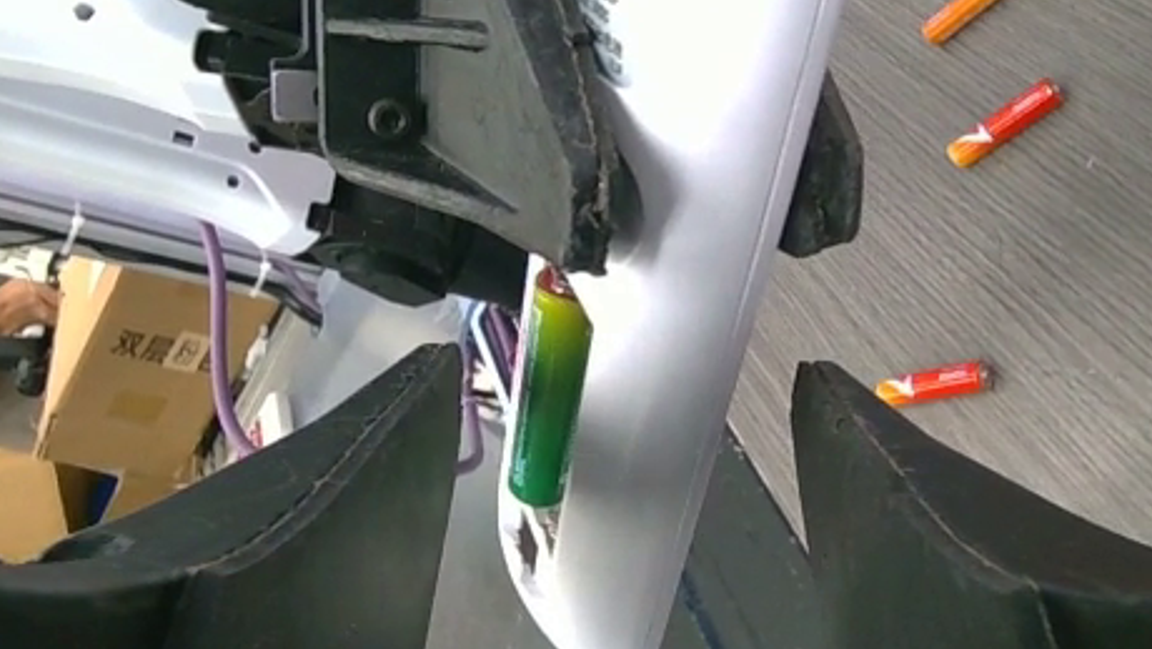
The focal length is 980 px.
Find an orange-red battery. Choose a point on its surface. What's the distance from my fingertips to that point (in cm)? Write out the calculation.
Where the fingertips would meet: at (624, 370), depth ≈ 14.9 cm
Orange-red battery: at (1043, 96), depth ≈ 33.0 cm
Ahead = object depth - fingertip depth = 33.0 - 14.9 = 18.1 cm
Right of the fingertips ≈ 13.8 cm
Down from the fingertips ≈ -7.1 cm
Distance = √(ahead² + right² + down²) = √(18.1² + 13.8² + (-7.1)²) = 23.8 cm
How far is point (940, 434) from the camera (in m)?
0.339
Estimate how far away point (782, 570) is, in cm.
37.7
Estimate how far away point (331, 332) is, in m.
0.801
